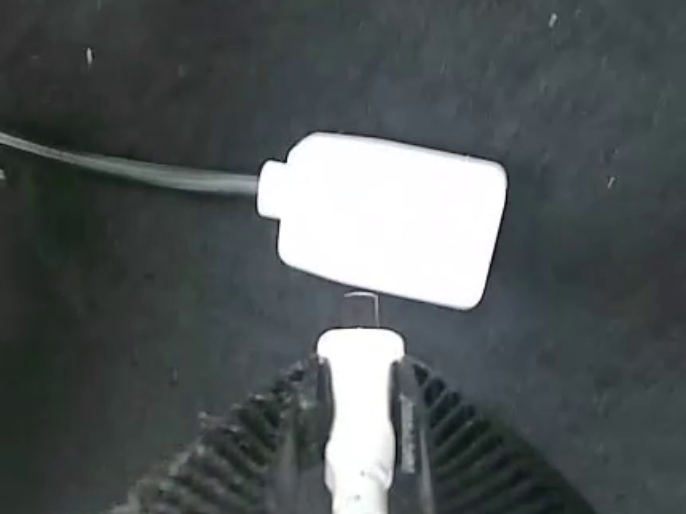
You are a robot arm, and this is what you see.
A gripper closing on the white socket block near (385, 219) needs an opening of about 33 millimetres.
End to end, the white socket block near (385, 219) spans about 55 millimetres.
